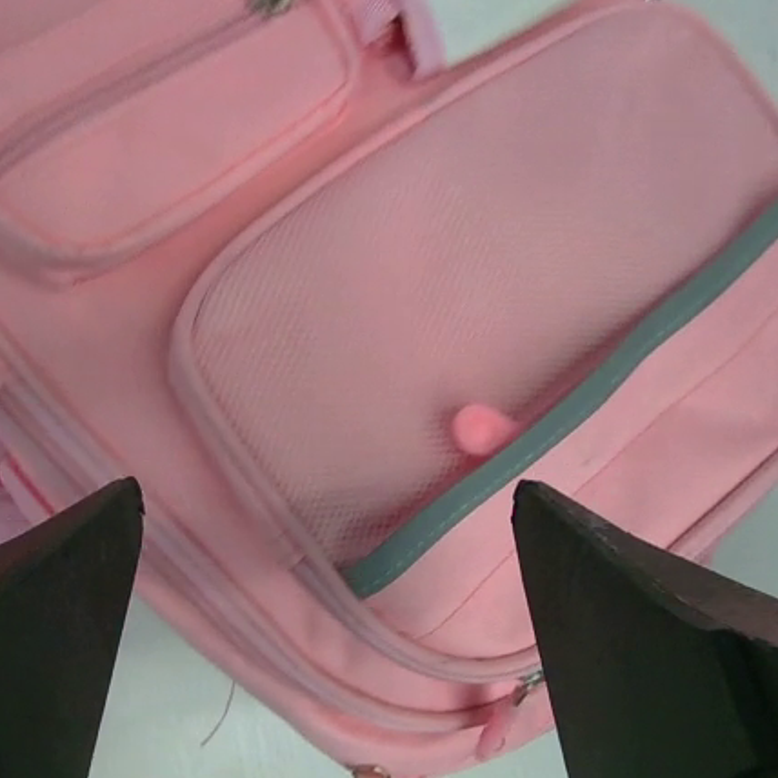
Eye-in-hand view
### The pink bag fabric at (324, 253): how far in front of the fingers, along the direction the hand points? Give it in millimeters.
approx. 69 mm

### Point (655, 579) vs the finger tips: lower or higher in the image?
lower

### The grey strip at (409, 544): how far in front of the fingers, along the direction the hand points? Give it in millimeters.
approx. 11 mm

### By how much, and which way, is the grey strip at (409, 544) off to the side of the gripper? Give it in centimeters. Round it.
right 2 cm

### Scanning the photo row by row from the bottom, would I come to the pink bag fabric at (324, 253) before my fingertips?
no

